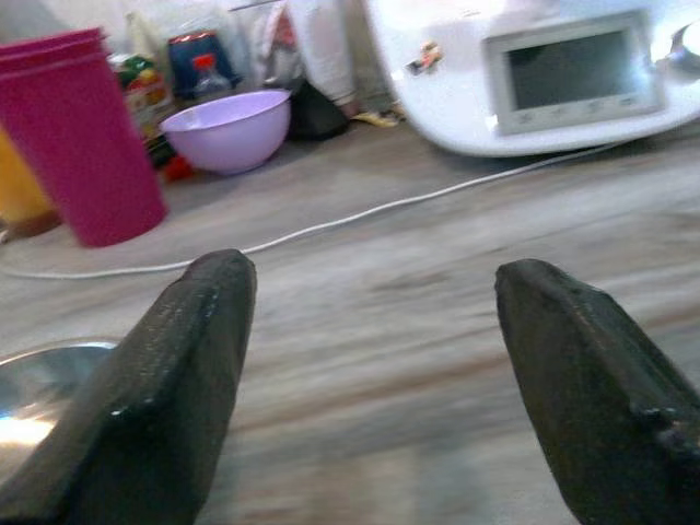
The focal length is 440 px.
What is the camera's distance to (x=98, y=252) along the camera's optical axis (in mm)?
380

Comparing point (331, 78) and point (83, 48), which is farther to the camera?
point (331, 78)

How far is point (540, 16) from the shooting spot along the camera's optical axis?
0.35 meters

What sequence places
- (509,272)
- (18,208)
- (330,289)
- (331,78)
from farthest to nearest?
(331,78) → (18,208) → (330,289) → (509,272)

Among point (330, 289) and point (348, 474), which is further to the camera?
point (330, 289)

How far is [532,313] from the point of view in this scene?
0.08 m

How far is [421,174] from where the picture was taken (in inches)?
15.40

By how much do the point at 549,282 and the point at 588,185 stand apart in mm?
278

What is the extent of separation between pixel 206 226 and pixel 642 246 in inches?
12.51

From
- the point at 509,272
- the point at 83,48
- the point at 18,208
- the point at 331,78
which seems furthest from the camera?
the point at 331,78

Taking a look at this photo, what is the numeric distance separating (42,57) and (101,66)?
0.04 m

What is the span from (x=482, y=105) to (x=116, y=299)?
30.8cm

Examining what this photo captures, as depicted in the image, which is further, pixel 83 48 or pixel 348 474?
pixel 83 48

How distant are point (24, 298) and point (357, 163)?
11.81 inches

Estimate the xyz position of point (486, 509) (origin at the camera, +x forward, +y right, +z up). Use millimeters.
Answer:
(145, 45, -84)

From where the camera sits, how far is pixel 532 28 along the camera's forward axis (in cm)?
35.2

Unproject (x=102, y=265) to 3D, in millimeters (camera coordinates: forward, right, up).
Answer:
(358, -200, -9)

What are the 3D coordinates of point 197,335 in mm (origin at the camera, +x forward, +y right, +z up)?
(66, -23, -12)

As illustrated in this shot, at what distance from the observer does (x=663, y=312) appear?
20.4 centimetres

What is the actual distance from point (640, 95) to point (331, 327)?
29.0 cm

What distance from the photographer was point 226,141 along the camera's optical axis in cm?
44.4

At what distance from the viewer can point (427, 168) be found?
1.308 feet

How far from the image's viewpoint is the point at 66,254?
38.9 cm
